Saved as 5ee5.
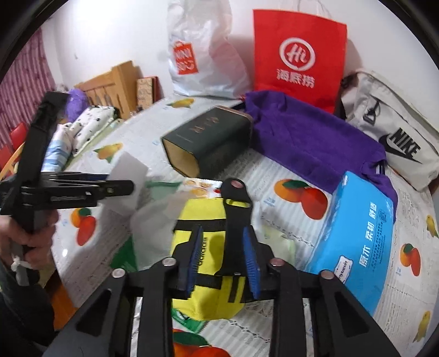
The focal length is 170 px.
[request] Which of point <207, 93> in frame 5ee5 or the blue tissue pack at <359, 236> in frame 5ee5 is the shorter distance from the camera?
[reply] blue tissue pack at <359, 236> in frame 5ee5
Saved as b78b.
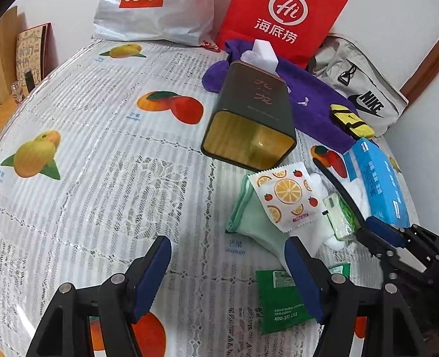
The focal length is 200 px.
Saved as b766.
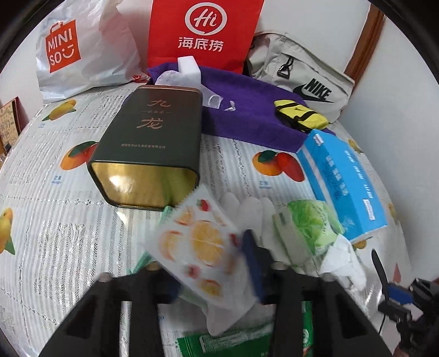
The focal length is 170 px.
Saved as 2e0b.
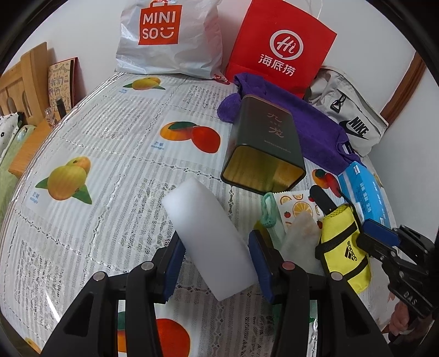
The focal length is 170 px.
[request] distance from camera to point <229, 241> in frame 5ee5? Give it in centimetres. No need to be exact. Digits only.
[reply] 12
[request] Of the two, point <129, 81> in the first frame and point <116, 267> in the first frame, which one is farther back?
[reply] point <129, 81> in the first frame
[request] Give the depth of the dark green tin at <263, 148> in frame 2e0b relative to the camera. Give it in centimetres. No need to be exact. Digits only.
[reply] 15
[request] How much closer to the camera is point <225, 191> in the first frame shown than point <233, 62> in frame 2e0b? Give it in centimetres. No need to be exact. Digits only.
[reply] 17
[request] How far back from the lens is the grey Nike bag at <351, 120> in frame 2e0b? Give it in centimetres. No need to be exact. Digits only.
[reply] 34
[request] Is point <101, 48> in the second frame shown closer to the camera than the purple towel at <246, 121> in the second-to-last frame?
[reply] Nope
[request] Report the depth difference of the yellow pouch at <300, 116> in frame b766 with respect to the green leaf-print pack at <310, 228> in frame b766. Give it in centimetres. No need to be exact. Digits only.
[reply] 14
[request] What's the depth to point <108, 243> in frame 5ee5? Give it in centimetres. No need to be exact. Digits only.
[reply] 18
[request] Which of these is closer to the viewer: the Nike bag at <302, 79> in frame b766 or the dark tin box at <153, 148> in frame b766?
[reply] dark tin box
